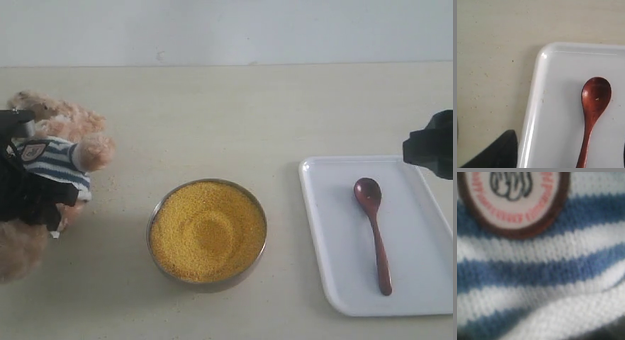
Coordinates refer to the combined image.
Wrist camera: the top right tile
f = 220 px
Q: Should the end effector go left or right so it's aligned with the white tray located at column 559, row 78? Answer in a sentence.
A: In the photo, the white tray located at column 559, row 78 is found to the left of the gripper.
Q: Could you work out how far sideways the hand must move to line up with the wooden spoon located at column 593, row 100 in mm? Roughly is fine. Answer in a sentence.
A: With respect to the gripper tips, the lateral displacement of the wooden spoon located at column 593, row 100 is 32 millimeters right.
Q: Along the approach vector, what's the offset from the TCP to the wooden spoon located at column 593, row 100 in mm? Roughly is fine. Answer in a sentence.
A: The approach-axis offset between the TCP and the wooden spoon located at column 593, row 100 is 186 millimeters.
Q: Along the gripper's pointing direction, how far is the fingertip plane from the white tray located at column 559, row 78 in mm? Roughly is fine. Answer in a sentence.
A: The gripper's remaining advance to be level with the white tray located at column 559, row 78 is 225 millimeters.
